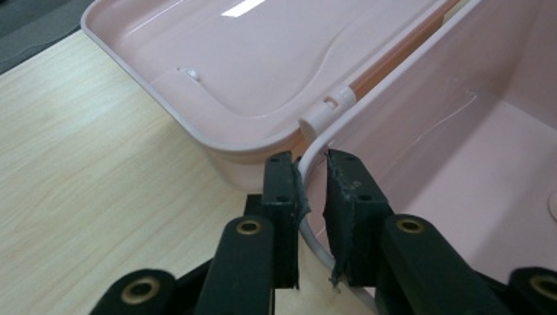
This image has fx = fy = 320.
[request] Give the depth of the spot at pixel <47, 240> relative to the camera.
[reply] It's about 22.8 cm away.
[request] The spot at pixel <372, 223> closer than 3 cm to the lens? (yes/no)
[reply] No.
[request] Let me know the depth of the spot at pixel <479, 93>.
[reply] The camera is 24.6 cm from the spot at pixel <479, 93>.
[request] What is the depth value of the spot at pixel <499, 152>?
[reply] Somewhere near 22.3 cm.
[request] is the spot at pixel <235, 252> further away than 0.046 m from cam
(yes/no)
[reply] Yes.
